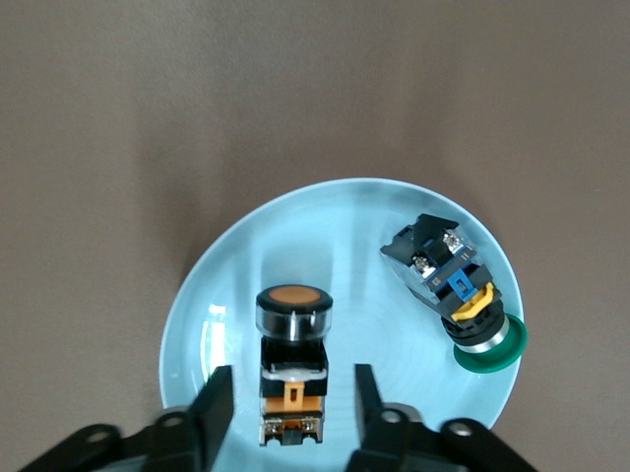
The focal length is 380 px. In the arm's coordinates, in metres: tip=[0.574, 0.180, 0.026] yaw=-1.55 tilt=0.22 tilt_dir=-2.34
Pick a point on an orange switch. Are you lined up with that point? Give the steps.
Orange switch: pixel (293, 339)
Spot straight below the gripper: (294, 384)
Gap right in the image ≈ 0.000 m
Gap up in the image ≈ 0.020 m
Image right, in the arm's axes = (cos(yaw), sin(yaw)) = (cos(-1.55), sin(-1.55)) = (0.021, -1.000)
Image up, in the arm's axes = (-sin(yaw), cos(yaw)) = (1.000, 0.021)
Move = gap right · image right + gap up · image up = 0.000 · (0.021, -1.000) + 0.020 · (1.000, 0.021) = (0.020, 0.000) m
Goal = tip + move = (0.574, 0.180) + (0.020, 0.000) = (0.594, 0.180) m
Length of the move = √(0.020² + 0.000²) = 0.02000 m
Lined up (within 0.02 m)? 0.02000 ≥ 0.02, so no
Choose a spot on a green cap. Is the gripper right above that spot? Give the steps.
Green cap: pixel (493, 354)
Spot straight below the gripper: (294, 384)
Gap right in the image ≈ 0.099 m
Gap up in the image ≈ -0.002 m
Image right, in the arm's axes = (cos(yaw), sin(yaw)) = (cos(-1.55), sin(-1.55)) = (0.021, -1.000)
Image up, in the arm's axes = (-sin(yaw), cos(yaw)) = (1.000, 0.021)
Move = gap right · image right + gap up · image up = 0.099 · (0.021, -1.000) + (-0.002) · (1.000, 0.021) = (0.000, -0.099) m
Goal = tip + move = (0.574, 0.180) + (0.000, -0.099) = (0.574, 0.081) m
Length of the move = √(0.000² + (-0.099)²) = 0.099 m
Lined up (within 0.02 m)? 0.099 ≥ 0.02, so no
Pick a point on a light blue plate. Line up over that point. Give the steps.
Light blue plate: pixel (345, 226)
Spot straight below the gripper: (294, 384)
Gap right in the image ≈ 0.031 m
Gap up in the image ≈ 0.060 m
Image right, in the arm's axes = (cos(yaw), sin(yaw)) = (cos(-1.55), sin(-1.55)) = (0.021, -1.000)
Image up, in the arm's axes = (-sin(yaw), cos(yaw)) = (1.000, 0.021)
Move = gap right · image right + gap up · image up = 0.031 · (0.021, -1.000) + 0.060 · (1.000, 0.021) = (0.061, -0.030) m
Goal = tip + move = (0.574, 0.180) + (0.061, -0.030) = (0.635, 0.150) m
Length of the move = √(0.061² + (-0.030)²) = 0.068 m
Lined up before moving (within 0.02 m)? 0.068 ≥ 0.02, so no
